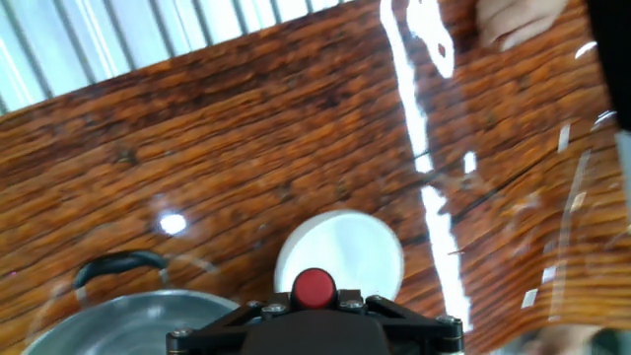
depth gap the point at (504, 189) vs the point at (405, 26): 124 mm
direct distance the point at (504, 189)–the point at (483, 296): 170 mm
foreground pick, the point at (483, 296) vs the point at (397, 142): The point at (397, 142)
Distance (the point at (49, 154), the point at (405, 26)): 408 mm
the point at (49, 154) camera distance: 423 mm
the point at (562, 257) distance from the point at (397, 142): 377 mm
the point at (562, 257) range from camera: 727 mm
